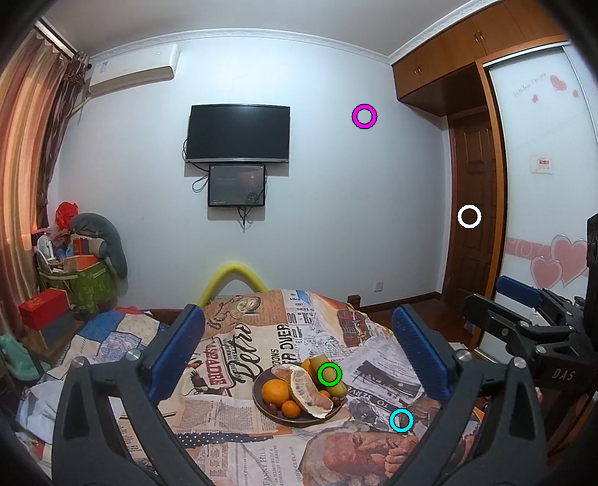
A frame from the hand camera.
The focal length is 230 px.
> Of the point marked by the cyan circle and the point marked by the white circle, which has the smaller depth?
the point marked by the cyan circle
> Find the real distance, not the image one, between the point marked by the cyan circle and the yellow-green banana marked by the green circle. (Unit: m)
Estimated: 0.18 m.
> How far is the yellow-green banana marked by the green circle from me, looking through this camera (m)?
Maybe 0.40 m.
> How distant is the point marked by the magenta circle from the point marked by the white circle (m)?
I'd say 1.39 m.
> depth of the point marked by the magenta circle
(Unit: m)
1.73 m.
